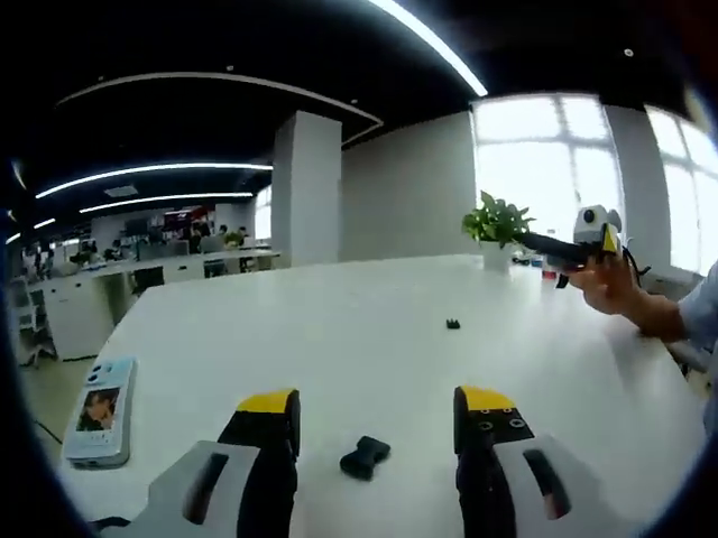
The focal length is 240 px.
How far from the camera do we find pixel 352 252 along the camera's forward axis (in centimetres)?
386.2

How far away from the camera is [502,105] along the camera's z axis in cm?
176.5

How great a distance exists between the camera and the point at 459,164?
7.650 ft

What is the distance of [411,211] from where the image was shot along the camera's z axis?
2.918 meters

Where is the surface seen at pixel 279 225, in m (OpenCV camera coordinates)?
(-1.185, -0.740, 2.949)

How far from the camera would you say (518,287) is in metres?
0.622

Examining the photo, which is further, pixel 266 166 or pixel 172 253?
pixel 266 166

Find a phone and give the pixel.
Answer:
[101,409]

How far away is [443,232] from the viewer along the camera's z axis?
262.5 cm

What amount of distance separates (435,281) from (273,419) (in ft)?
2.156

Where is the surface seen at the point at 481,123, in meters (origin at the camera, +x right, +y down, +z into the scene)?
(1.272, -1.778, 2.020)

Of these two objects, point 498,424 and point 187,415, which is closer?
point 498,424

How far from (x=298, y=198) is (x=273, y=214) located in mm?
610

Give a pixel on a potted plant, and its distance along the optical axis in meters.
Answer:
[497,221], 0.933 meters

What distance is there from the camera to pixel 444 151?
2.430 m

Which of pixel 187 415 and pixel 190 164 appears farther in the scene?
pixel 190 164

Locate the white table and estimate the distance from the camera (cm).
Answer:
(337,336), 30.6 cm

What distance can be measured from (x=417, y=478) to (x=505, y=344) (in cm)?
22.9

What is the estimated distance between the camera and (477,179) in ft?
7.279

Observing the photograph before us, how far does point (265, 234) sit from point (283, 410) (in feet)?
18.469
